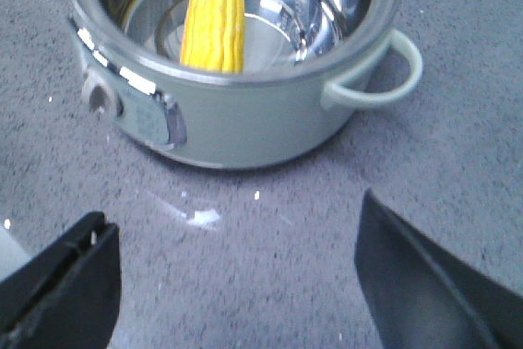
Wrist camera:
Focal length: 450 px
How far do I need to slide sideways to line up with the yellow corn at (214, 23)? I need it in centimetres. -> Around 1.4 cm left.
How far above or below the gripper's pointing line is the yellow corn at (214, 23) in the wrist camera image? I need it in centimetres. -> It's 1.6 cm up.
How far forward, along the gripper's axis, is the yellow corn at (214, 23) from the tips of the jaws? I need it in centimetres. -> I'd say 25.1 cm.
